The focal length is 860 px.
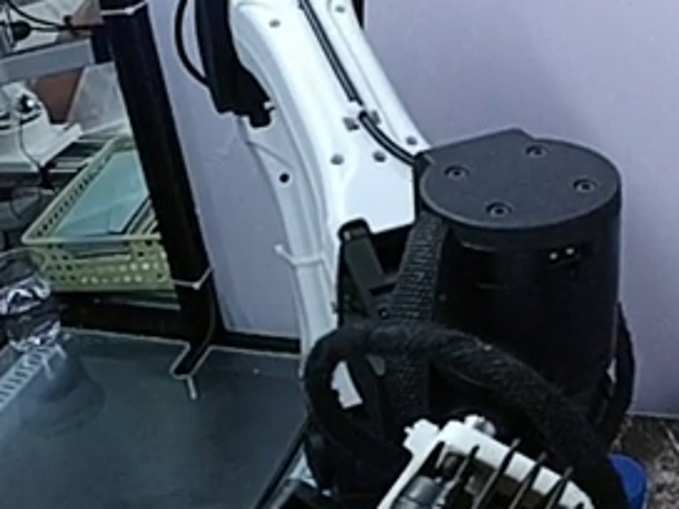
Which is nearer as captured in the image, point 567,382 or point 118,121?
point 567,382

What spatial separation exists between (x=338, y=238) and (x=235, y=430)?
466 millimetres

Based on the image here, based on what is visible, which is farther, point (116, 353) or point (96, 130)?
point (96, 130)

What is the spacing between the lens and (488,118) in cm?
66.1

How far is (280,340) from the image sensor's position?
86.8 centimetres

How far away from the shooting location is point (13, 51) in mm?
836

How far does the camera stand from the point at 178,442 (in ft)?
2.479

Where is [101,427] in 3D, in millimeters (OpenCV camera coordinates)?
(-227, 167, 788)

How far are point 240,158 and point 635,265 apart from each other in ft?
1.176

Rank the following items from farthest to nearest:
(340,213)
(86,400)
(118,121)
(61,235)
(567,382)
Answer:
(118,121) > (61,235) > (86,400) > (340,213) > (567,382)

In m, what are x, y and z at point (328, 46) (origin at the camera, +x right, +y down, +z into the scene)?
(-0.005, -0.098, 0.397)

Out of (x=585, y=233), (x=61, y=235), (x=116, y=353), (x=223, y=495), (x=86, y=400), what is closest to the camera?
(x=585, y=233)

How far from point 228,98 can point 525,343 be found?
0.310 metres

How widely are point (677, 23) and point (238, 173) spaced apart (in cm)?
40.7

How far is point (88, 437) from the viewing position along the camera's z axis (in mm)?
776

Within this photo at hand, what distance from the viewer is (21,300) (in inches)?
35.22

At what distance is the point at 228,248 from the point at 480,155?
23.50 inches

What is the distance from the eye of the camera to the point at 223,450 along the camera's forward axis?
29.12 inches

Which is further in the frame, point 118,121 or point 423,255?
point 118,121

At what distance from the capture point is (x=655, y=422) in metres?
0.694

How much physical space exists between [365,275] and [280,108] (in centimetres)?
12.1

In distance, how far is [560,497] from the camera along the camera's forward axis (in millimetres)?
131

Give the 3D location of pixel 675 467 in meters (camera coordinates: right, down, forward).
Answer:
(0.275, 0.171, 0.647)
